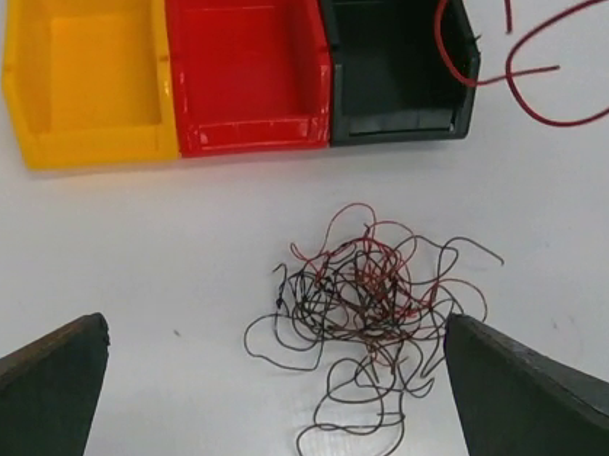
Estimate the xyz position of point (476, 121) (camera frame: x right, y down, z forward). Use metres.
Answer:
(0.158, -0.098, 0.542)

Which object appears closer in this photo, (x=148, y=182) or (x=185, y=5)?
(x=148, y=182)

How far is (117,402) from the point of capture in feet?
1.340

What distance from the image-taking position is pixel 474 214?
502 mm

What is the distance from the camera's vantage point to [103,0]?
0.511 meters

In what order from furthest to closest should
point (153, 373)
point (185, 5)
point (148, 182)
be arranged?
point (185, 5), point (148, 182), point (153, 373)

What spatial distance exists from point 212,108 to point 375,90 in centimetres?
14.9

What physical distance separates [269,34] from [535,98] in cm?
26.0

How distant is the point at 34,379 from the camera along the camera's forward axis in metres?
0.102

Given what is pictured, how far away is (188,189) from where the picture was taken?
1.572 ft

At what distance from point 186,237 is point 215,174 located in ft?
0.202

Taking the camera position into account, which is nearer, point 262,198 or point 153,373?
point 153,373

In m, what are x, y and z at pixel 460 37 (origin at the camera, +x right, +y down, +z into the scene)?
(0.127, -0.157, 0.487)

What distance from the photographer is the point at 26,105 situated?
43.0 centimetres

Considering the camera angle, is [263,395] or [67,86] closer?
[263,395]

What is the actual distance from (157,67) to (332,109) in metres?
0.138

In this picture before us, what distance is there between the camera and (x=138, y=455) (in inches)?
15.62

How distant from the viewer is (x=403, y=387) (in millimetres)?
437

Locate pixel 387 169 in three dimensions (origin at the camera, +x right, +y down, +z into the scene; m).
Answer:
(0.071, -0.051, 0.509)

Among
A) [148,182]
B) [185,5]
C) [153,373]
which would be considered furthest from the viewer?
[185,5]

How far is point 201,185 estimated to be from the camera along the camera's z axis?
0.482 m

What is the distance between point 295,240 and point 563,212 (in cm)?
24.0

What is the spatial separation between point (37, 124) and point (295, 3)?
0.790ft
